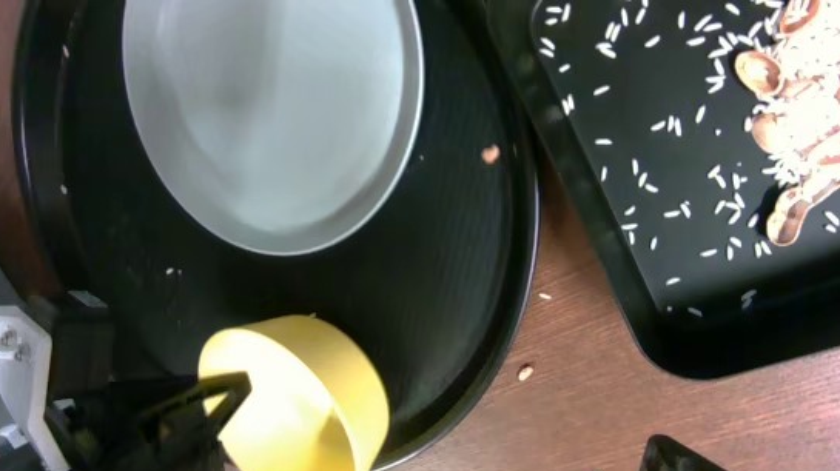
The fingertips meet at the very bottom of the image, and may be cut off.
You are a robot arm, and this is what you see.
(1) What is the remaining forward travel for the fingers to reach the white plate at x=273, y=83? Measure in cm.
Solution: Roughly 22.9 centimetres.
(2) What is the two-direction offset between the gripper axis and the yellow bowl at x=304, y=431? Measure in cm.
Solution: To center the yellow bowl at x=304, y=431 on the tool axis, the gripper moves 8.5 centimetres to the left and 16.5 centimetres down.
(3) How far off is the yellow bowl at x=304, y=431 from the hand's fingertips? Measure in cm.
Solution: roughly 26.6 centimetres
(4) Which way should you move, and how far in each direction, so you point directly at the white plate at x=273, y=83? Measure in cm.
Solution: 8.9 centimetres to the left and 5.3 centimetres up to line up with the white plate at x=273, y=83.
